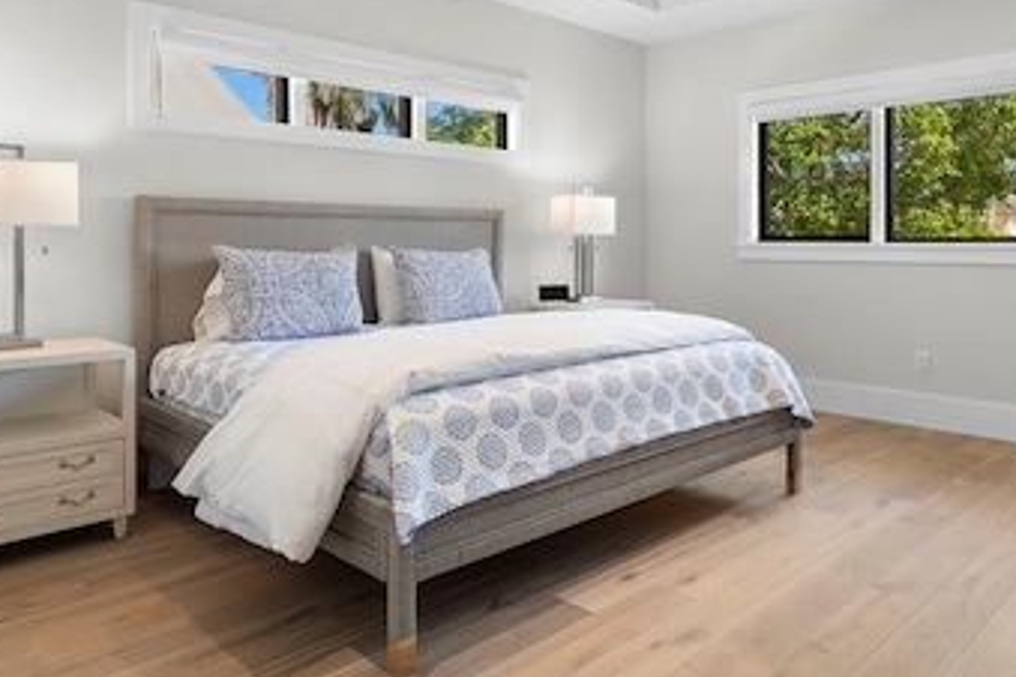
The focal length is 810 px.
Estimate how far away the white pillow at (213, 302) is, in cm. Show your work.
Opposite edges: (217, 270), (225, 339)
Actual size ≈ 30.5 cm
Size in the image = √((225 - 217)² + (339 - 270)²) = 69 px
Depth = focal length × actual size / size in the image = 810 × 30.5 / 69 = 358.0 cm
